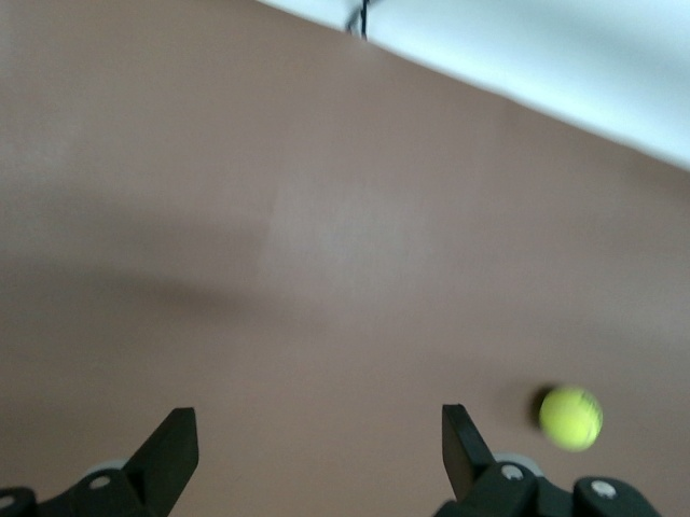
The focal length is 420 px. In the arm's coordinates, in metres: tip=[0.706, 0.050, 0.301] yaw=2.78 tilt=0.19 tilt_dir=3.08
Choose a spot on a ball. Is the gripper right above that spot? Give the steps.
Ball: pixel (571, 415)
Where the gripper would land: (285, 299)
Offset right in the picture ≈ 0.324 m
Offset up in the picture ≈ -0.142 m
Picture right, in the arm's axes = (cos(yaw), sin(yaw)) = (cos(2.78), sin(2.78)) = (-0.935, 0.354)
Picture up, in the arm's axes = (-sin(yaw), cos(yaw)) = (-0.354, -0.935)
Move = offset right × picture right + offset up × picture up = 0.324 × (-0.935, 0.354) + (-0.142) × (-0.354, -0.935) = (-0.253, 0.247) m
Target = tip + move = (0.706, 0.050) + (-0.253, 0.247) = (0.453, 0.297) m
Distance to move = √((-0.253)² + 0.247²) = 0.354 m
Lined up (within 0.02 m)? 0.354 ≥ 0.02, so no
